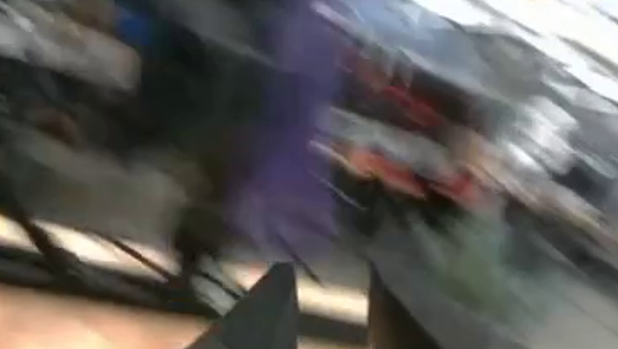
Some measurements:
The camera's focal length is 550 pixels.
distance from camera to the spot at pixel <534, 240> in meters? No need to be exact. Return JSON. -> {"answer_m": 3.82}
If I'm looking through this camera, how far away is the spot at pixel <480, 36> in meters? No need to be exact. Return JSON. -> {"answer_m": 3.82}
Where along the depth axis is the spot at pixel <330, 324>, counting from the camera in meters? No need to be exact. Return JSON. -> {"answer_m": 0.75}
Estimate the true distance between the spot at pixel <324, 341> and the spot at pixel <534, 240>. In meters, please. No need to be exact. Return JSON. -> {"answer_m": 3.46}
